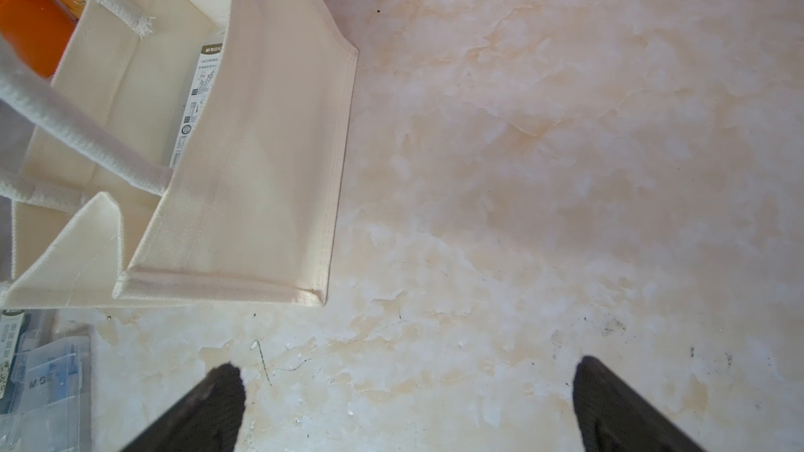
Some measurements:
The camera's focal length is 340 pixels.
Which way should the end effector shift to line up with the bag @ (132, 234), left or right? Left.
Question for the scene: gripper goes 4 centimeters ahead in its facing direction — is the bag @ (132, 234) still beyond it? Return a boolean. True
